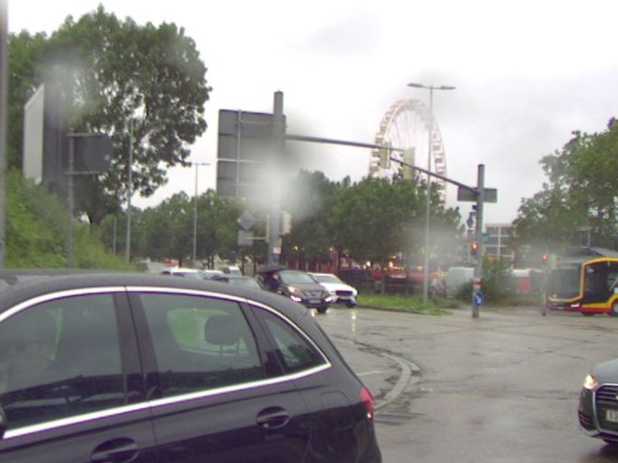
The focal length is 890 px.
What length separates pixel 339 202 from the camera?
216 feet

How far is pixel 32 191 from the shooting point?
1784 cm

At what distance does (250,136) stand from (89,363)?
22267mm

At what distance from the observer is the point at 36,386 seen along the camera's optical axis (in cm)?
351

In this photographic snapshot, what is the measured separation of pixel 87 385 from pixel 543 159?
68.7 metres

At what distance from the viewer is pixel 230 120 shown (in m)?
25.3

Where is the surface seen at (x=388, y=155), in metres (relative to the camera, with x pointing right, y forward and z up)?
(2.57, 31.79, 2.46)

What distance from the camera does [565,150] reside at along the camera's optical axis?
6961cm

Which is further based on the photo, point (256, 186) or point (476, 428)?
point (256, 186)

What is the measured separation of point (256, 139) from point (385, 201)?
38.5 metres

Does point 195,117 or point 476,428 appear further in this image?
point 195,117

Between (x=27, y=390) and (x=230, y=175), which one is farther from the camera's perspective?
(x=230, y=175)

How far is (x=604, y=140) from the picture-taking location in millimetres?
67209

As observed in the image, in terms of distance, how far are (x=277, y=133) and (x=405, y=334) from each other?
6325mm

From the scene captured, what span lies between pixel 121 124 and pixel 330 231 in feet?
131

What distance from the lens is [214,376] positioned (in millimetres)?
4204

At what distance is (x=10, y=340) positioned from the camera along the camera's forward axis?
9.55 feet

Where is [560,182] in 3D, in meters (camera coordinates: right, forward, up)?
(16.05, 63.51, 2.97)

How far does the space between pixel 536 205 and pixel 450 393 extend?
170ft

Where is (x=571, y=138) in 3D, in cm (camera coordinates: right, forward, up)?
(1841, 6993, 633)

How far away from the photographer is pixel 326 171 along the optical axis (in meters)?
74.7

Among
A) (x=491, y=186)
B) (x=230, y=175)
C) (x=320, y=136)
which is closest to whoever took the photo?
(x=230, y=175)

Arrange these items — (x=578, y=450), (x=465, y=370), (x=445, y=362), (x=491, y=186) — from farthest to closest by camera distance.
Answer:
(x=491, y=186) > (x=445, y=362) > (x=465, y=370) > (x=578, y=450)
